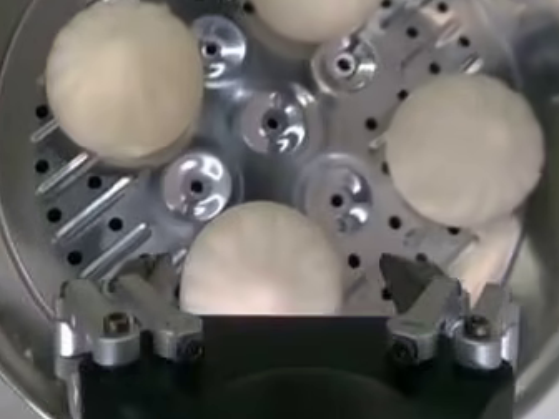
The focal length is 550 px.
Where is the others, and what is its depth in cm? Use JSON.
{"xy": [123, 77], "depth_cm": 24.5}
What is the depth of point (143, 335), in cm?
15.3
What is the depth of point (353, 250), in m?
0.277
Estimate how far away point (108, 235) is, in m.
0.269
